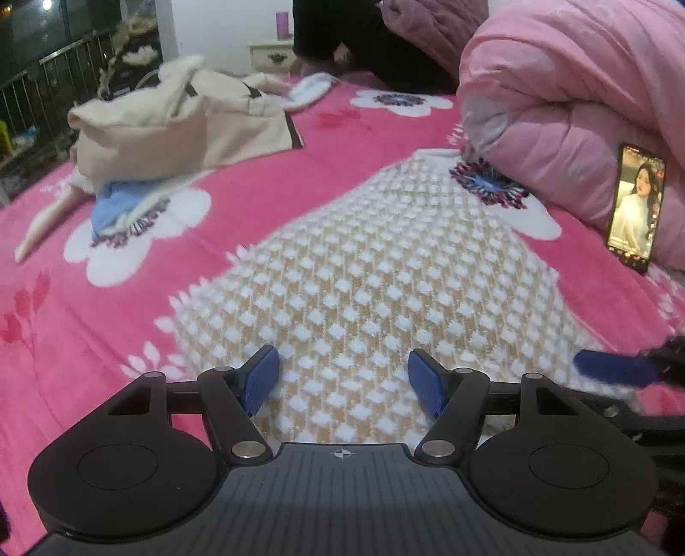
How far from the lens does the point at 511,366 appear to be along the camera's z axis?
140 millimetres

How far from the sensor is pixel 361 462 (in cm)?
5.9

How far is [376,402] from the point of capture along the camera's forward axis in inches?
5.34

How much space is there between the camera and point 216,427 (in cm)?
7.0

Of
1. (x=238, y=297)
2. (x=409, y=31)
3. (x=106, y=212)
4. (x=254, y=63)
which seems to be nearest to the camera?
(x=238, y=297)

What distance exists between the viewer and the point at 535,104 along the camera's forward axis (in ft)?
1.02

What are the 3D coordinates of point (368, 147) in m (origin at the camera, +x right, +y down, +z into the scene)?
(0.036, -0.205, 0.457)

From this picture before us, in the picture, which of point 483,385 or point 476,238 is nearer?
point 483,385

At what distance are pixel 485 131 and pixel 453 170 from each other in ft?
0.25

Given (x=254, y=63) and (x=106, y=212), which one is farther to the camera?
(x=254, y=63)

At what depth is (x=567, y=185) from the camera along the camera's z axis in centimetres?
32.0

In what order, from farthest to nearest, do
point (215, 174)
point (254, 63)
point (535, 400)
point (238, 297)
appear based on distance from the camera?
point (254, 63)
point (215, 174)
point (238, 297)
point (535, 400)

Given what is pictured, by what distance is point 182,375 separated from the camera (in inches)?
8.19

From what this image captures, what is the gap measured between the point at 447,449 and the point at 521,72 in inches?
15.90

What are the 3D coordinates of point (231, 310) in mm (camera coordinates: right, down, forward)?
(-62, 16, 166)

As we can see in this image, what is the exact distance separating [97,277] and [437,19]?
2.795ft

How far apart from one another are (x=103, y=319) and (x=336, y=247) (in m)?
0.23

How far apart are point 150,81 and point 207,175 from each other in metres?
1.77

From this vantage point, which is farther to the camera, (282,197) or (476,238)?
(282,197)

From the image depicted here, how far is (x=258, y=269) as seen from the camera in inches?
7.26

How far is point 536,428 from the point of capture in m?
0.06

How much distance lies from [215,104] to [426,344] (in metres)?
0.45

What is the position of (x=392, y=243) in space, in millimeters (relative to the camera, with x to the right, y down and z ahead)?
(29, -23, 190)
